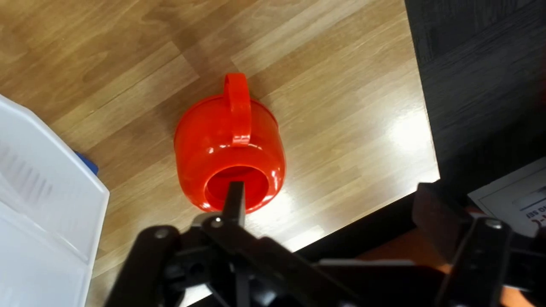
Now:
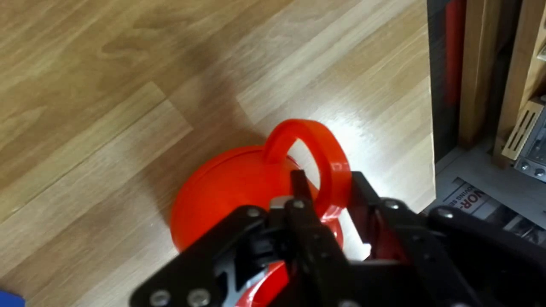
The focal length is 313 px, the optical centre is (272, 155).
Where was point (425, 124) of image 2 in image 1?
[415, 102]
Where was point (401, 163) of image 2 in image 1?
[391, 134]
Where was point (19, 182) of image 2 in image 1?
[94, 95]
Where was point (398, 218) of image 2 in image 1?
on the gripper
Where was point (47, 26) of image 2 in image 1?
[111, 3]
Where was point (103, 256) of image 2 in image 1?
[141, 155]
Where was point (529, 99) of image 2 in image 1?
out of view
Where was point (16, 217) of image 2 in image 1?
[93, 116]
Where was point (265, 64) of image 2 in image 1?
[252, 35]
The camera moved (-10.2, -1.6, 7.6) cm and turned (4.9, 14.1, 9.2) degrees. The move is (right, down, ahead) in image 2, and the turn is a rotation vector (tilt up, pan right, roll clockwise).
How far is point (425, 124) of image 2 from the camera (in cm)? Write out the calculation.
Same point in image 1: (415, 102)
Lens distortion: small
With the camera's turn undone = (415, 102) rotated by (-4.9, -14.1, -9.2) degrees = (322, 118)
Disparity in x = 322 − 425 = -103 px
Pixels from centre = 322 − 272 = 50 px
Depth = (focal length × move right − pixels from centre × move ahead) / disparity = (313 × (-10.2) − 50 × 7.6) / (-103) = (-3192.6 − 380) / (-103) = -3572.6 / (-103) = 34.7 cm
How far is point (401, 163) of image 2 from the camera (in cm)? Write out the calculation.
Same point in image 1: (391, 134)
Lens distortion: small
With the camera's turn undone = (391, 134) rotated by (-4.9, -14.1, -9.2) degrees = (306, 150)
Disparity in x = 306 − 401 = -95 px
Pixels from centre = 306 − 272 = 34 px
Depth = (focal length × move right − pixels from centre × move ahead) / disparity = (313 × (-10.2) − 34 × 7.6) / (-95) = (-3192.6 − 258.4) / (-95) = -3451 / (-95) = 36.3 cm
